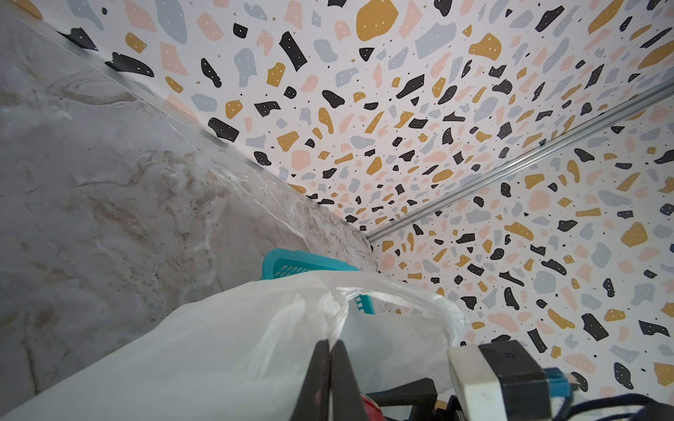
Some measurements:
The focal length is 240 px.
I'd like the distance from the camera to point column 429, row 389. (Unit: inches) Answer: Roughly 8.2 inches.
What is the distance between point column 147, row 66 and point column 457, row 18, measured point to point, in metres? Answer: approx 0.495 metres
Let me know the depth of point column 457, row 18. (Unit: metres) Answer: It's about 0.391 metres away.
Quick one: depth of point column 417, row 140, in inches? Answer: Around 23.6 inches.
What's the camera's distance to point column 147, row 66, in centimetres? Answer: It's roughly 35.6 centimetres from the lens.
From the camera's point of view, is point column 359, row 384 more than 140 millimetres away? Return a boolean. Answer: true
